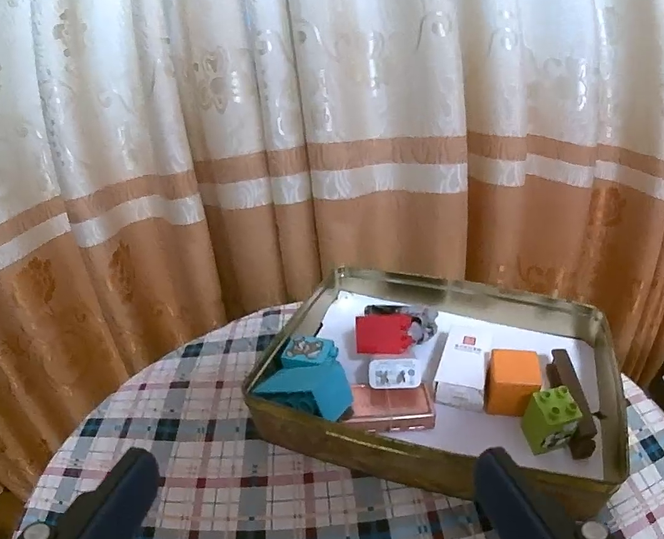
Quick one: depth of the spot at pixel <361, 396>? 11.3 inches
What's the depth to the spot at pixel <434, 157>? 16.0 inches
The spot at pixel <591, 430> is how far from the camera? 8.5 inches
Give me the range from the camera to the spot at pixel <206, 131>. 16.6 inches
